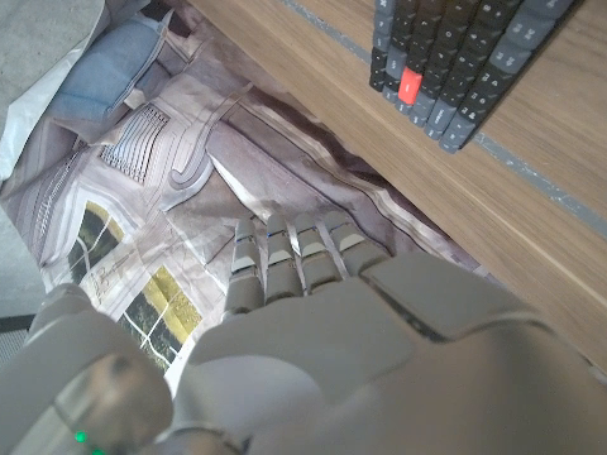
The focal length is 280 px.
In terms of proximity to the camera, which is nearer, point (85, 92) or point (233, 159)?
point (233, 159)

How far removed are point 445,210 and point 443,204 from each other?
1.6 cm

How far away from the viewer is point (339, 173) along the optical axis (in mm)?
590

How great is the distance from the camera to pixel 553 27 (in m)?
0.164

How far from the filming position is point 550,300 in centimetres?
42.7

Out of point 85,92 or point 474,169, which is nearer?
point 474,169

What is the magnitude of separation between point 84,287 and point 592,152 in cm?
85.2

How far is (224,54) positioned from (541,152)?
2.181 feet

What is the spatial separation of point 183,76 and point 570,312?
798 millimetres

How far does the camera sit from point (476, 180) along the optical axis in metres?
0.348

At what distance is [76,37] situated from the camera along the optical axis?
0.696 metres

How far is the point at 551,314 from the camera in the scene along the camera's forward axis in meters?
0.457

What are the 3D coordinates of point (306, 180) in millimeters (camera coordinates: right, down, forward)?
(1, -87, 581)

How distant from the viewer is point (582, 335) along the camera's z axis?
1.423ft

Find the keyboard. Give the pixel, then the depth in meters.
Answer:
[454,52], 0.215 meters

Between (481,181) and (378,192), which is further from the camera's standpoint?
(378,192)

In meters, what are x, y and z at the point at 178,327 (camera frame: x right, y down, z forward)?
(-0.245, 0.181, 0.518)

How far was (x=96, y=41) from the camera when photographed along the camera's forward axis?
2.314ft
